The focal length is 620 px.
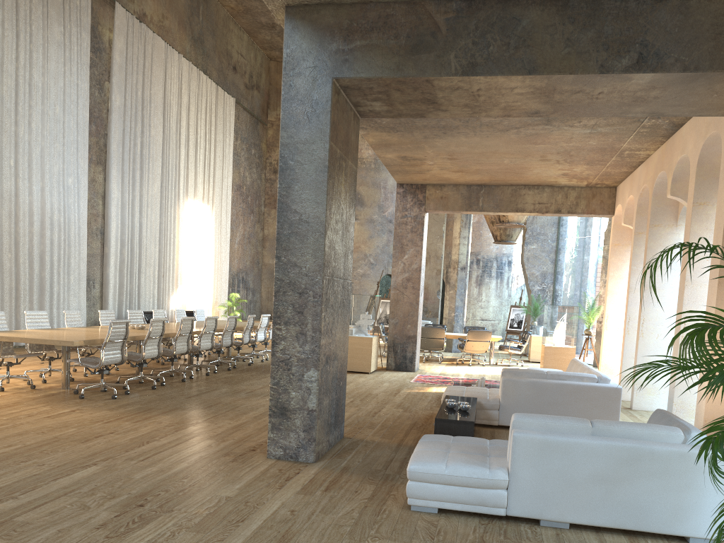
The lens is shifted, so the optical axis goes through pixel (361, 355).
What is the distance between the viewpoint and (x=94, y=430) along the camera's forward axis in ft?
20.5

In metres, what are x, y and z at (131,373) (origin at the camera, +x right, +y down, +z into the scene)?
(-3.88, 0.31, 10.48)

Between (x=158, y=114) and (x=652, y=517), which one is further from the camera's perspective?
(x=158, y=114)

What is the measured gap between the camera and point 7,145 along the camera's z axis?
12.7 metres

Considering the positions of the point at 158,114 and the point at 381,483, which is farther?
the point at 158,114

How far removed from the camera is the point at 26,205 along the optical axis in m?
13.3

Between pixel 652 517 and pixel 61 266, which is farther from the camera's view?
pixel 61 266

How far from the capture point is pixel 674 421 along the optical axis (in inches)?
173

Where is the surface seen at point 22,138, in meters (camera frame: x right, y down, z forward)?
(-7.14, -4.57, 13.07)

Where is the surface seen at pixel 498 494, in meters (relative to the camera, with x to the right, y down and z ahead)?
(0.92, 0.94, 4.19)

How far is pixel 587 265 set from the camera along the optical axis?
2600 cm

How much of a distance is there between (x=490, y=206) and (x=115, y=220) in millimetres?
9969

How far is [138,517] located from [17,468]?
155 cm

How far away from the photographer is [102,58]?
15.7 meters

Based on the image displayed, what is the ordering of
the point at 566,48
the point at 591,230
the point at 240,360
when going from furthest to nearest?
the point at 591,230, the point at 240,360, the point at 566,48

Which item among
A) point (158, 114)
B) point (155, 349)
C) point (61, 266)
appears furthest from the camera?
point (158, 114)

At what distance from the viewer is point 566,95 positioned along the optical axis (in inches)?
207

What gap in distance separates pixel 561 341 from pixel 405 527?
86.6ft

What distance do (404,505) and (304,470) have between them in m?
1.10

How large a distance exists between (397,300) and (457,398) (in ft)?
19.6

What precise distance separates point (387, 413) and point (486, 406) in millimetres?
1337

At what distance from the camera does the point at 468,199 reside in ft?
40.9

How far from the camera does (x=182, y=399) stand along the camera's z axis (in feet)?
27.2
